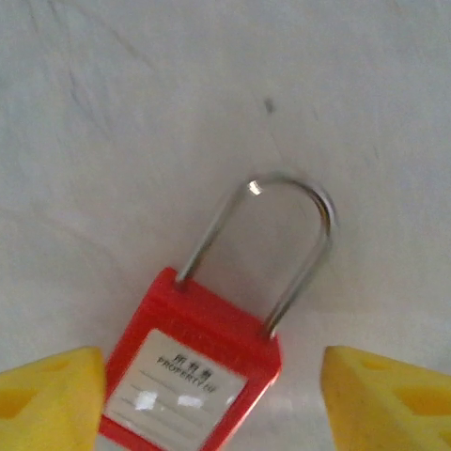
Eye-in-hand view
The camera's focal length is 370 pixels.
Q: If the picture were reflected across its vertical centre line, is the steel shackle near [296, 241] then to the right or left of the red padlock near [189, 372]?
A: left
Q: Would a leftward swipe starting at the red padlock near [189, 372], as seen by the camera, head toward the steel shackle near [296, 241]?
A: no
Q: If this photo were flipped upside down, would the red padlock near [189, 372] appear below the steel shackle near [296, 241]?
A: no
